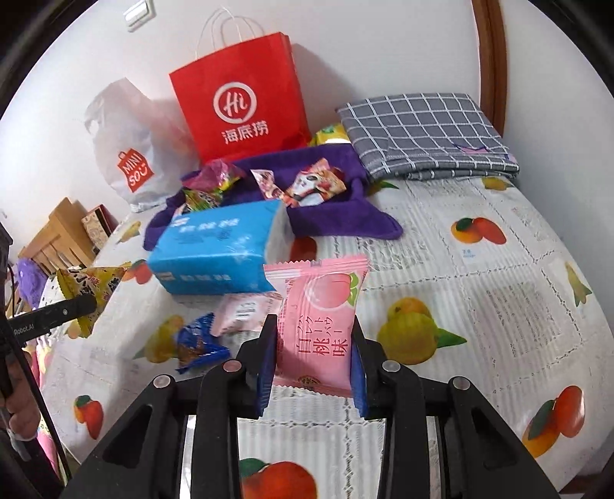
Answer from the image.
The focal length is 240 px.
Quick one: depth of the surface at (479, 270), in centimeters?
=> Depth: 20.3 centimeters.
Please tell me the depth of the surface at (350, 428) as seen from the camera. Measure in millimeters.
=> 135 millimeters, roughly.
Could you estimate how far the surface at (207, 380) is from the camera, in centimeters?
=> 6.7 centimeters or so.
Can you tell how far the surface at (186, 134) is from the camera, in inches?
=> Roughly 17.0 inches.
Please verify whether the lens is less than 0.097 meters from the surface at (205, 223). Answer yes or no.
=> No
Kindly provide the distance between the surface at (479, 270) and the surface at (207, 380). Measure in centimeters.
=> Roughly 25.3 centimeters.
